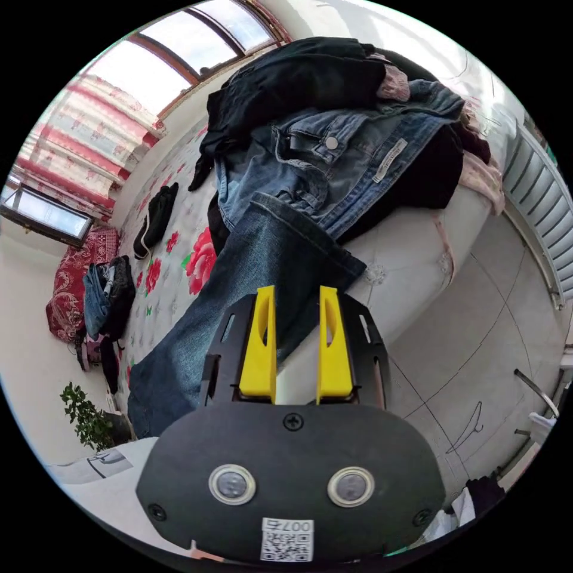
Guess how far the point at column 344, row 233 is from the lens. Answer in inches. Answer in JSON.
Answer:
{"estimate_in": 10.1}
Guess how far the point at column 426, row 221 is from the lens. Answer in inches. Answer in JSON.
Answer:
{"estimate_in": 8.6}
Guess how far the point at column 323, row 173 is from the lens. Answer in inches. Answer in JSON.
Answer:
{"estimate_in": 9.2}
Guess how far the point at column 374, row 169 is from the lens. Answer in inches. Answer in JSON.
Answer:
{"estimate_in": 7.5}
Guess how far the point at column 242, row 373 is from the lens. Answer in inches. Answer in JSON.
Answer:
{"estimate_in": 2.6}
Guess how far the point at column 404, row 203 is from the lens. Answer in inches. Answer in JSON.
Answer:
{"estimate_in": 8.9}
